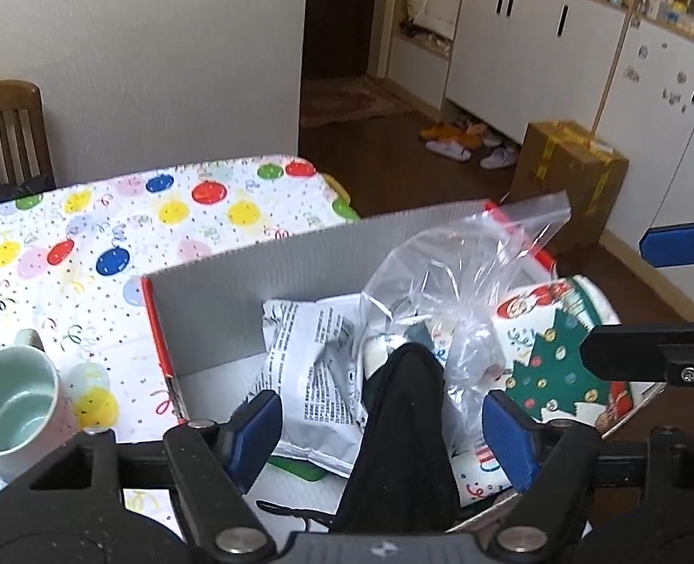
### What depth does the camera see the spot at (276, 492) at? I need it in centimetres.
Around 29.3 cm.

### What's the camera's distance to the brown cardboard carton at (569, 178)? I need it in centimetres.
158.6 cm.

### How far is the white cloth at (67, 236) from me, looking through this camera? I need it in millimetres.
I'd estimate 479 mm.

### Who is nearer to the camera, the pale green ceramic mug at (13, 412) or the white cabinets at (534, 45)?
The closer one is the pale green ceramic mug.

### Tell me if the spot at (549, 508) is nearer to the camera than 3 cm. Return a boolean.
false

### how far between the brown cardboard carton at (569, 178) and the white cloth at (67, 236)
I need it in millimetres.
The distance is about 1614 mm.

